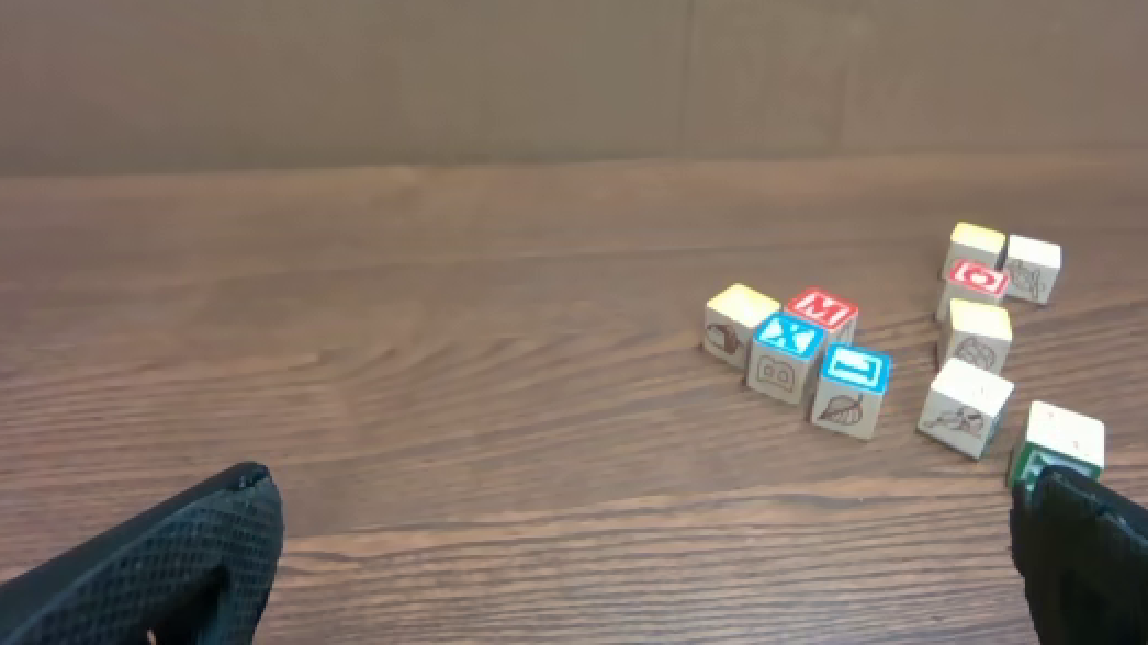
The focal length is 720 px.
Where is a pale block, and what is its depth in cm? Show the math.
Pixel: (969, 395)
Edges: (945, 444), (982, 372)
Size in the image = sqrt((982 - 945)^2 + (444 - 372)^2) = 81 px
Actual size ≈ 3.8 cm
Depth = focal length * actual size / size in the image = 720 * 3.8 / 81 = 33.8 cm
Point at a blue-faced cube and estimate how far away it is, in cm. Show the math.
Pixel: (854, 371)
Edges: (839, 430), (863, 350)
Size in the image = sqrt((863 - 839)^2 + (430 - 350)^2) = 84 px
Actual size ≈ 4.0 cm
Depth = focal length * actual size / size in the image = 720 * 4.0 / 84 = 34.3 cm
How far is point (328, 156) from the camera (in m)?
0.588
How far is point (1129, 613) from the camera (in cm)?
7.4
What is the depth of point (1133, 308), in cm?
45.1
